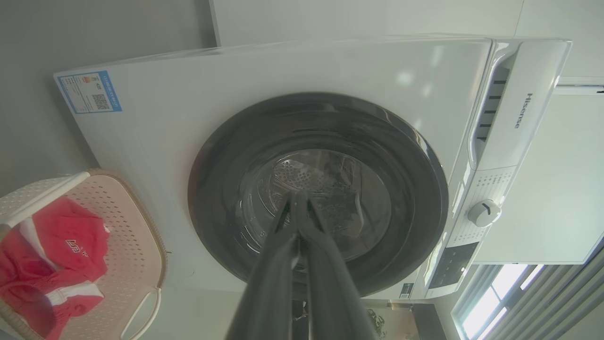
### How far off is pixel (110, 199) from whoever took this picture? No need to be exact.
About 17 inches.

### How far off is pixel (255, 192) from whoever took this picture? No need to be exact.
About 19 inches.

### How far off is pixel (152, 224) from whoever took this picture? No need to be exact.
About 18 inches.

